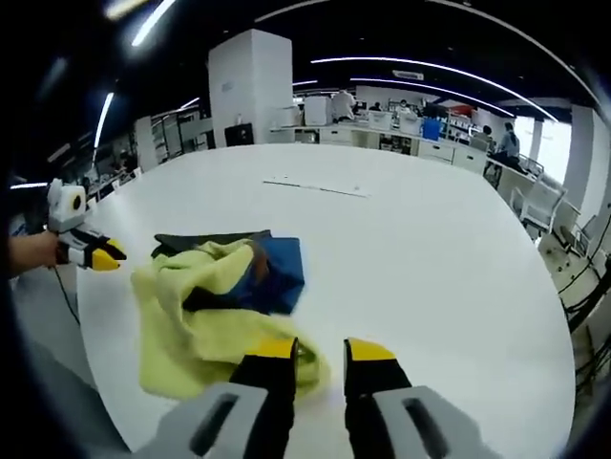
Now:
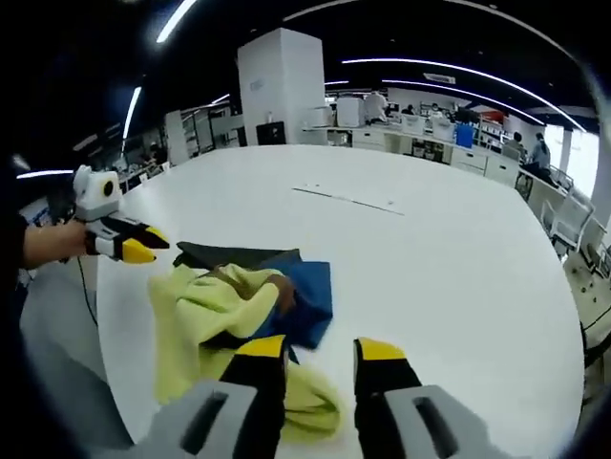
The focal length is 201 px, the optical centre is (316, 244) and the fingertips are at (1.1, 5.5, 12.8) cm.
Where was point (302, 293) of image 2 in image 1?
[274, 262]
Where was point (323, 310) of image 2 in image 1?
[294, 276]
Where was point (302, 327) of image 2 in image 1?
[275, 293]
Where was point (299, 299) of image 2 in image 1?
[272, 268]
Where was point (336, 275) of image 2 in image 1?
[306, 250]
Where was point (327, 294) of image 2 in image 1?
[298, 264]
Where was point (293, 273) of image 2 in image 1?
[265, 247]
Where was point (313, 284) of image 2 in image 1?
[284, 256]
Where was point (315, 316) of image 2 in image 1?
[286, 283]
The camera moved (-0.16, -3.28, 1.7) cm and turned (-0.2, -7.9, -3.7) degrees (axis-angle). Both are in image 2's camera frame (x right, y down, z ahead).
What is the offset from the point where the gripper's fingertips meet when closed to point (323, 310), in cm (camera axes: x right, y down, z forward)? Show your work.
Match in image 1: (294, 276)
Lens distortion: small
With the camera's turn undone = (294, 276) rotated by (0.2, 7.9, 3.7) degrees = (320, 274)
Shift in y = 274 − 310 = -36 px
Pixels from centre = 274 − 244 = 30 px
Depth = (focal length × move down − pixels from centre × move ahead) / shift = (201 × (-3.28) − 30 × 1.7) / (-36) = (-659.28 − 51) / (-36) = -710.28 / (-36) = 19.7 cm
Right of the camera ≈ 0.7 cm
Down from the camera ≈ 6.7 cm
Offset = (right, down, depth) − fingertips = (0.7, 6.7, 19.7) − (1.1, 5.5, 12.8) = (-0.4, 1.2, 6.9) cm
Between the fingers? no
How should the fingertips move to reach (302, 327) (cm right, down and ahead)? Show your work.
Match in image 1: (275, 293)
Lens distortion: too large to triangulate
Estimated depth ≈ 19.4 cm
Right of the camera ≈ -1.5 cm
Down from the camera ≈ 8.5 cm
Offset = (right, down, depth) − fingertips = (-1.5, 8.5, 19.4) − (1.1, 5.5, 12.8) = (-2.6, 3.0, 6.6) cm
Between the fingers? no
